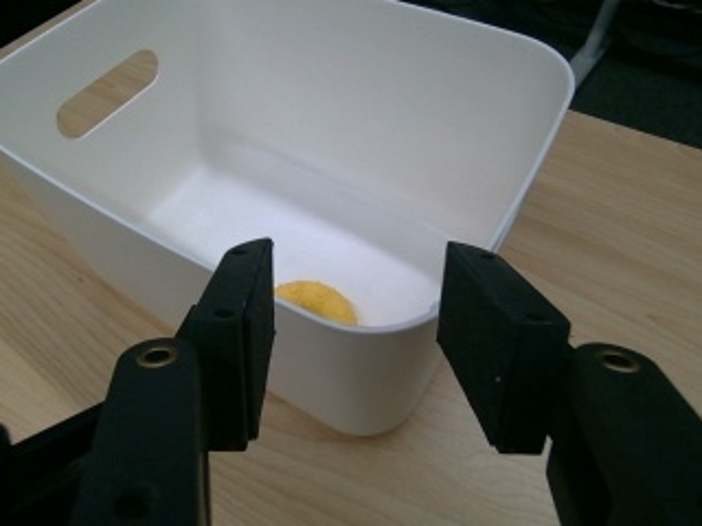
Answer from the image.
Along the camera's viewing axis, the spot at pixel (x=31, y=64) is 244mm out.
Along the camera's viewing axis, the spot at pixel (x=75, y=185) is 295mm out.
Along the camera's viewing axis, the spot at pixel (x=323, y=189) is 367mm out.
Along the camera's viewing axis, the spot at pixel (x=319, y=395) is 212mm out.
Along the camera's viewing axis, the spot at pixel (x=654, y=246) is 341mm out.
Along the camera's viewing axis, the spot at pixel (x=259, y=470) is 259mm out.
